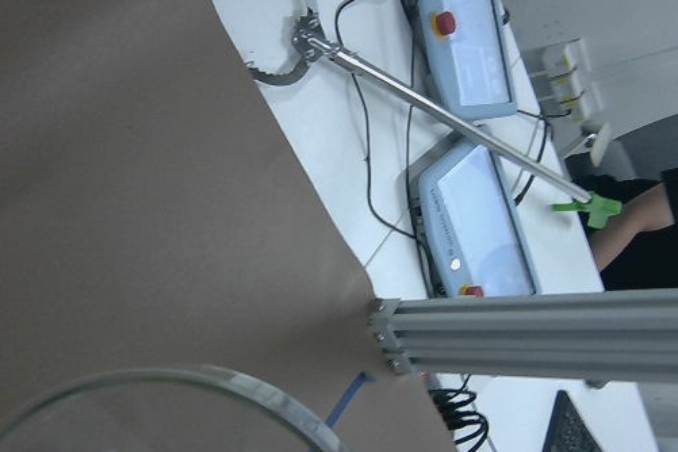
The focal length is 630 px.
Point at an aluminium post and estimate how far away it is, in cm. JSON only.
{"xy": [586, 332], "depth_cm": 43.0}
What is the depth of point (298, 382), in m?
0.479
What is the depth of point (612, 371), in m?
0.433
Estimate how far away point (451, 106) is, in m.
0.826
